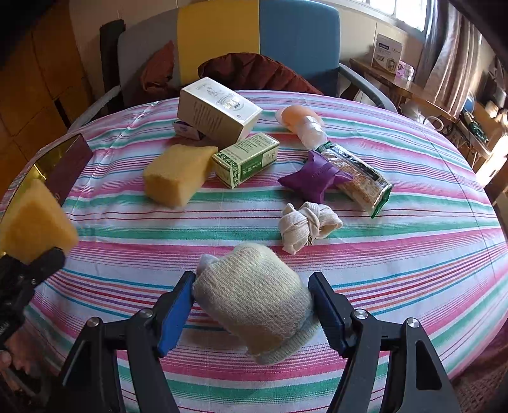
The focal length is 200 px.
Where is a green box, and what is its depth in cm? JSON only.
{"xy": [246, 159], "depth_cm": 18.7}
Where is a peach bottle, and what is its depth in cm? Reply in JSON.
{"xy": [305, 124], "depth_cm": 22.9}
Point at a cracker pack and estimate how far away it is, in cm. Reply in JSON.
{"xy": [362, 181], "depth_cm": 18.2}
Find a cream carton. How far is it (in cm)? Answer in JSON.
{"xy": [219, 111], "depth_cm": 19.5}
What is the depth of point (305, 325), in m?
0.09
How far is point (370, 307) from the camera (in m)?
0.13
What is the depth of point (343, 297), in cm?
8.8
